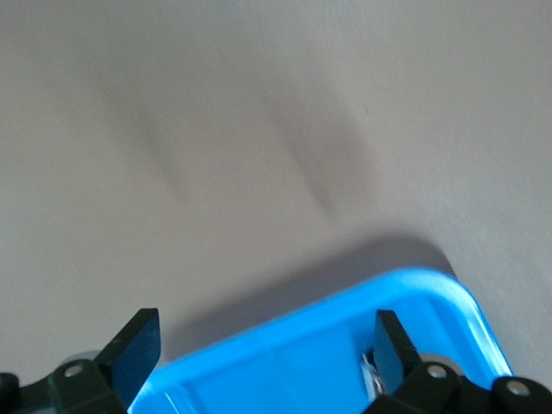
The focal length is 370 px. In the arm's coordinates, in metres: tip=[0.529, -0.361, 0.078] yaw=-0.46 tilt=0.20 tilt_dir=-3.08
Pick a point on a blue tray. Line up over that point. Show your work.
Blue tray: pixel (294, 364)
Going straight down, the gripper lands at: (296, 260)
Offset right in the picture ≈ -0.003 m
Offset up in the picture ≈ -0.078 m
Picture right, in the arm's axes = (cos(yaw), sin(yaw)) = (cos(-0.46), sin(-0.46)) = (0.896, -0.444)
Picture up, in the arm's axes = (-sin(yaw), cos(yaw)) = (0.444, 0.896)
Move = offset right · picture right + offset up · picture up = -0.003 · (0.896, -0.444) + (-0.078) · (0.444, 0.896) = (-0.037, -0.069) m
Target = tip + move = (0.529, -0.361) + (-0.037, -0.069) = (0.492, -0.430) m
Length of the move = √((-0.037)² + (-0.069)²) = 0.078 m
Lined up before the move (within 0.02 m)? 0.078 ≥ 0.02, so no
